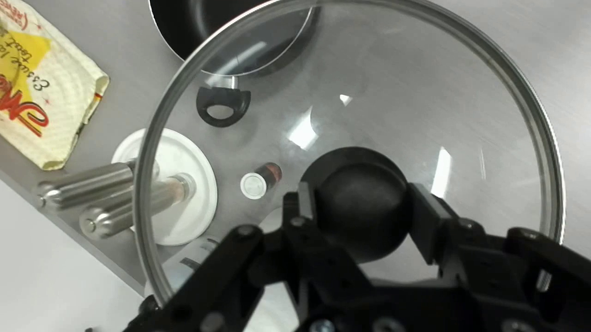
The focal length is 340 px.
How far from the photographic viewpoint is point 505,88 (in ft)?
0.670

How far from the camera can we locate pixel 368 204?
0.154 meters

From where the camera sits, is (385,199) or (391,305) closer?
(391,305)

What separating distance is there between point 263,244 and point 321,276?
3.0cm

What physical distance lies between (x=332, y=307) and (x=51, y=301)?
2.638 feet

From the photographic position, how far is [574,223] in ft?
1.616

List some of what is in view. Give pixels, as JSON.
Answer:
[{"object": "clear lid", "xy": [392, 97]}]

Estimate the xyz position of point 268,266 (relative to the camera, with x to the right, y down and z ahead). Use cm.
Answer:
(-1.0, 3.4, 11.5)

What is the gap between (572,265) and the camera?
0.103m

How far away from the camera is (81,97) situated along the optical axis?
66.4cm

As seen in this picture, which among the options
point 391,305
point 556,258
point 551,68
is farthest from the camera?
point 551,68

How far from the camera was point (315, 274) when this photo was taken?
0.093m

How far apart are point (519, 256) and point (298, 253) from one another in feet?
0.250

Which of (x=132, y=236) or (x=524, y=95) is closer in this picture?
(x=524, y=95)

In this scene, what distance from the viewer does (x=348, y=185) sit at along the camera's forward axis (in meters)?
0.156

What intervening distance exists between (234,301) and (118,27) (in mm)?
687

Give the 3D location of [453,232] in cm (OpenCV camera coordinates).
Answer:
(5.6, 2.4, 12.2)

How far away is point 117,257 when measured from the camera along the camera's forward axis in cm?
74.3
